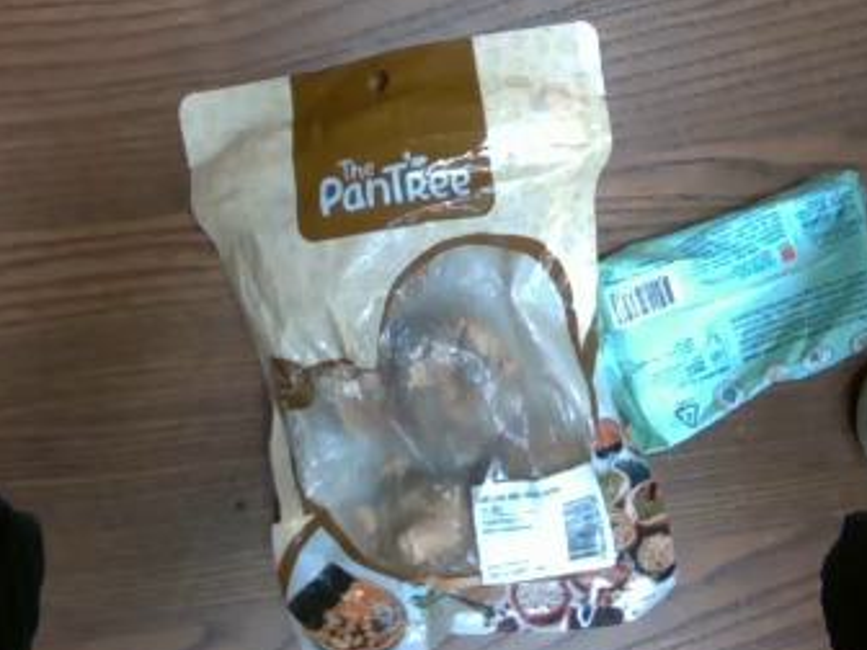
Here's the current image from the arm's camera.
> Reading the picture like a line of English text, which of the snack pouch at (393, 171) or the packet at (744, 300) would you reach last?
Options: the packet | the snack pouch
the packet
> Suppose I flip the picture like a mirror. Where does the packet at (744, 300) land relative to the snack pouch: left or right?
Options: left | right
left
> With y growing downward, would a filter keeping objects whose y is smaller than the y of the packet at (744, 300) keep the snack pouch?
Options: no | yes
yes
